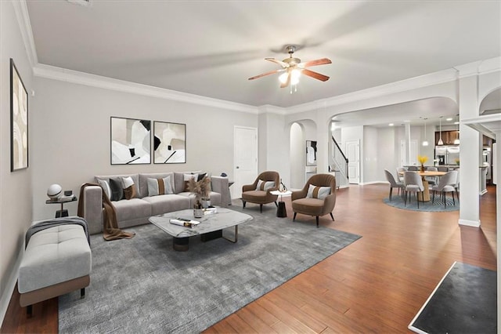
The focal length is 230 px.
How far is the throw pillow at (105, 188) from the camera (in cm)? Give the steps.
Endpoints: (97, 179), (111, 198)
True size: about 44.7 cm
Size in pixels = sqrt((111 - 97)^2 + (198 - 179)^2) = 24 px
Depth = focal length * true size / size in pixels = 230 * 44.7 / 24 = 428.4 cm
